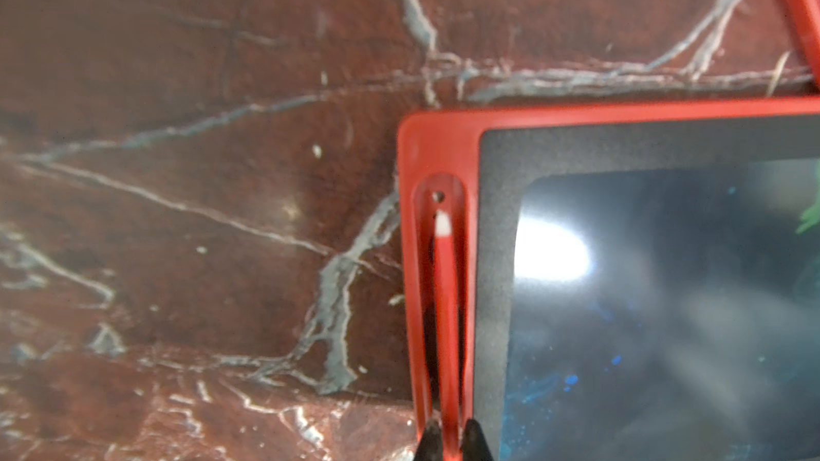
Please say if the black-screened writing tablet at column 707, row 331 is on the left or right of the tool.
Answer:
Right for the black-screened writing tablet at column 707, row 331.
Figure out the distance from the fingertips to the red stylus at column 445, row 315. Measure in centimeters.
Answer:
It's 4cm.
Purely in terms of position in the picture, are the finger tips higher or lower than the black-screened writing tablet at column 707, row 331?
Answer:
In the picture, the finger tips appear lower than the black-screened writing tablet at column 707, row 331.
